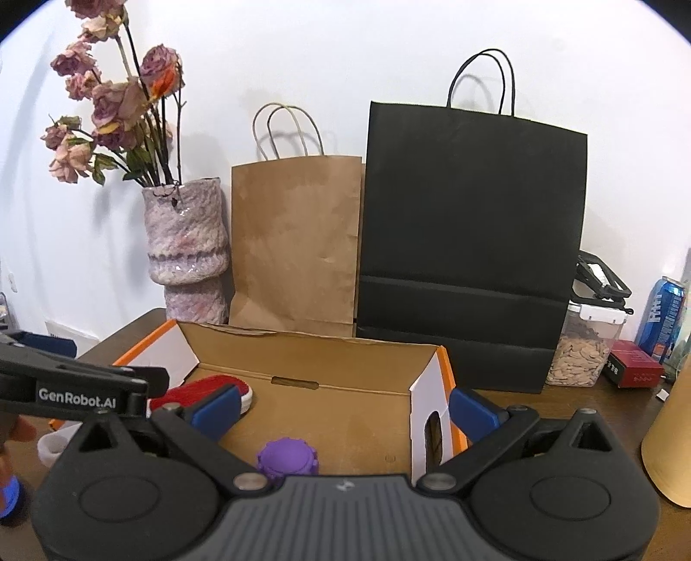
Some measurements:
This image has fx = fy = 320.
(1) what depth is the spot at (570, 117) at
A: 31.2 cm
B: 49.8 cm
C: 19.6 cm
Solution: A
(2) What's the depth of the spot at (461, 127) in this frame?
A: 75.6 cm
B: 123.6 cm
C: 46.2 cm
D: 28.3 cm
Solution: D
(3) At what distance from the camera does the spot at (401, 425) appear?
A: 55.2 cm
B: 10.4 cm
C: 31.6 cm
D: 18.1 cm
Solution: C
